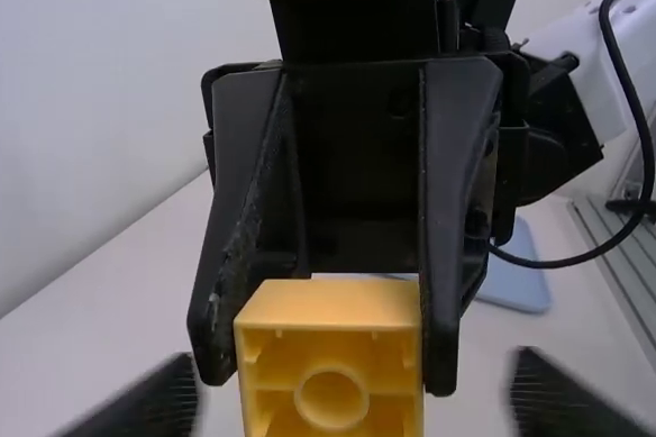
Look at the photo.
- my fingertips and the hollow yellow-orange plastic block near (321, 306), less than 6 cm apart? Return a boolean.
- true
